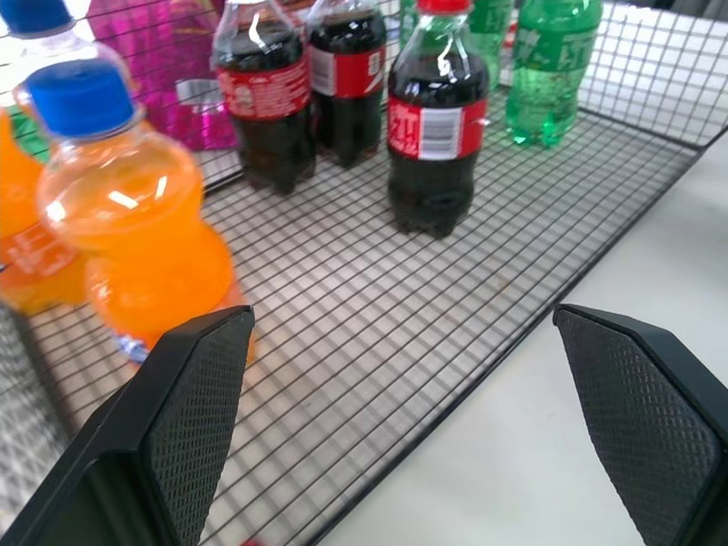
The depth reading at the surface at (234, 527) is 195 millimeters.
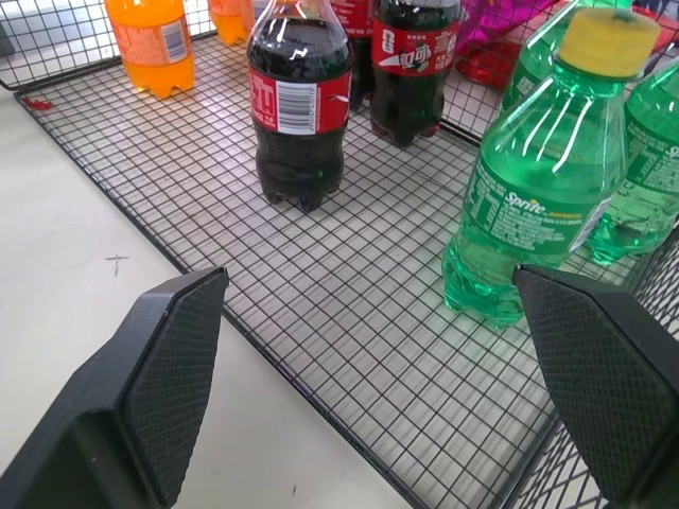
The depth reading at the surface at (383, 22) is 286 millimeters.
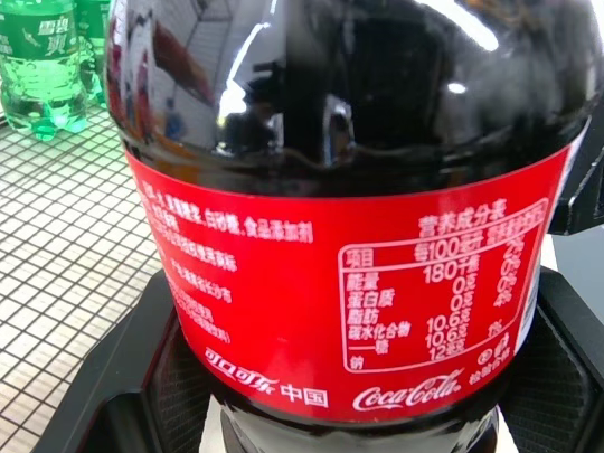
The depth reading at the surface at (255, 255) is 52 millimeters.
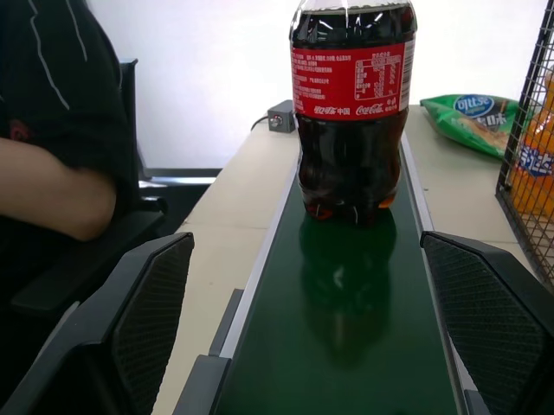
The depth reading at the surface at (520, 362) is 62 millimeters.
